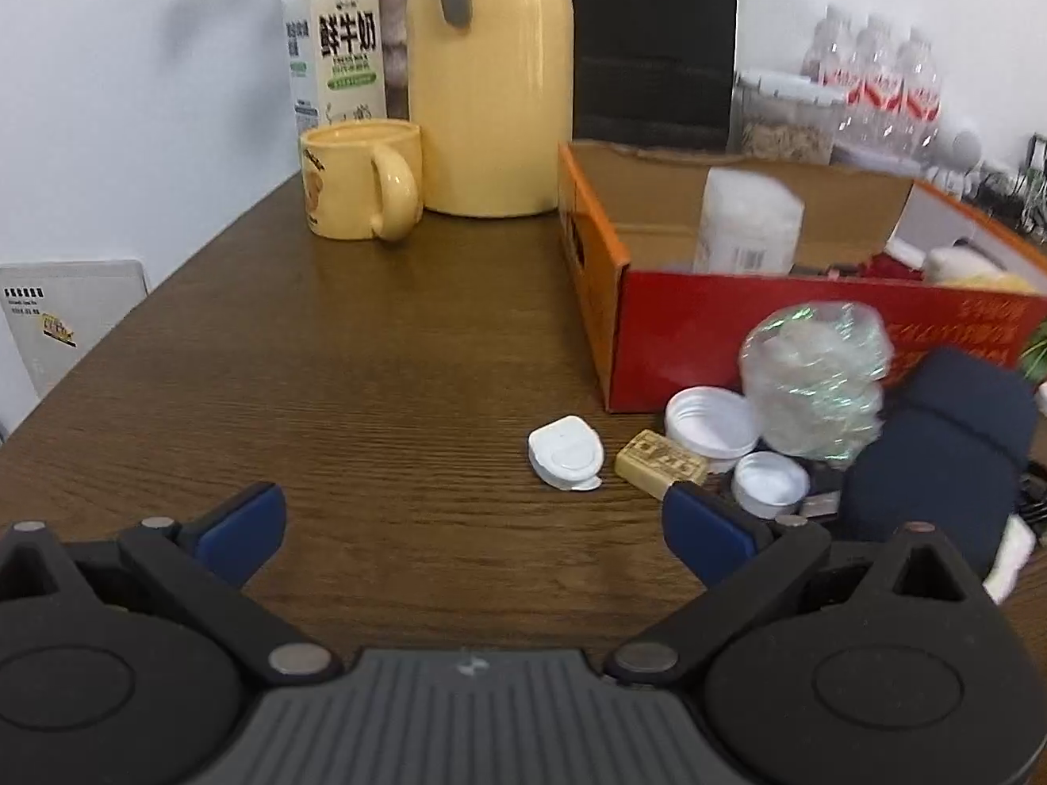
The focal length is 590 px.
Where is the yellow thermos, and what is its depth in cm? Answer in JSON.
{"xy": [492, 49], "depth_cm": 40.5}
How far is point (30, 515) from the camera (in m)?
0.20
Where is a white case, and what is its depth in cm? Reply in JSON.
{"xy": [565, 451], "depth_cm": 22.0}
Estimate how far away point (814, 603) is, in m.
0.08
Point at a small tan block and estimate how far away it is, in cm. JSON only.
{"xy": [660, 463], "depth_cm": 21.3}
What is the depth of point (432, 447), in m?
0.24
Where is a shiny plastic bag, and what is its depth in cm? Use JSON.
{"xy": [813, 382], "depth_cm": 18.6}
